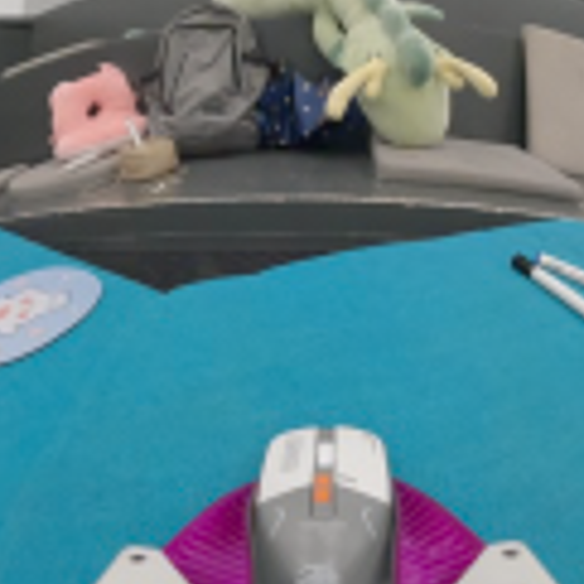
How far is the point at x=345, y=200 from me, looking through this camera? 68.4 cm
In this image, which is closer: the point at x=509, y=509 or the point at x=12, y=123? The point at x=509, y=509
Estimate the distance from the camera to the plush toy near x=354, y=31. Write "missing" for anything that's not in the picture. 88.4 cm
